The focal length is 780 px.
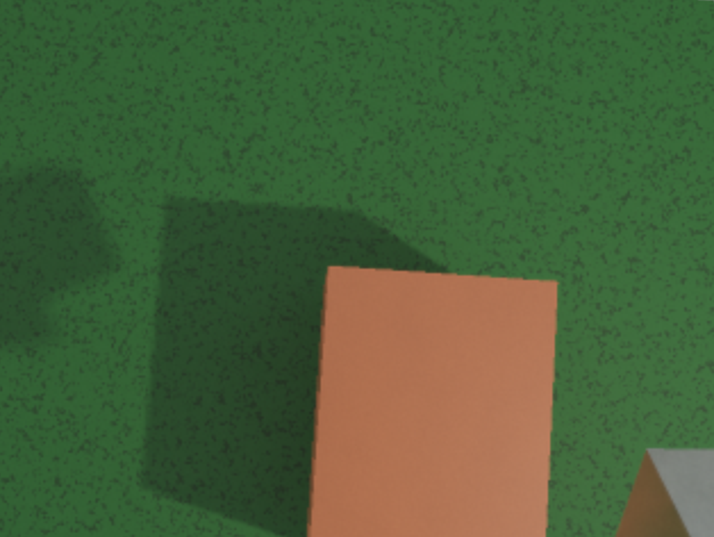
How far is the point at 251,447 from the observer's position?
0.243 metres

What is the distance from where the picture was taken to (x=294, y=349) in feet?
0.809

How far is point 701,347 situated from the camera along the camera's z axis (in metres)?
0.255

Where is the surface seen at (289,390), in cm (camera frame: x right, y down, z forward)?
(-2.1, 3.8, 24.5)

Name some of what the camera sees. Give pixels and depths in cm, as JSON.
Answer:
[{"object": "block", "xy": [430, 449], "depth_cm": 18.1}]

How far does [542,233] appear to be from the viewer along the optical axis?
255 millimetres

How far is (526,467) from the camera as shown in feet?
0.597

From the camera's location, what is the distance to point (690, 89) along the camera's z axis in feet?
0.863

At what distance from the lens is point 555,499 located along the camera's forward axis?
24.7cm

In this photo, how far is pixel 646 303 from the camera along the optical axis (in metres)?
0.255
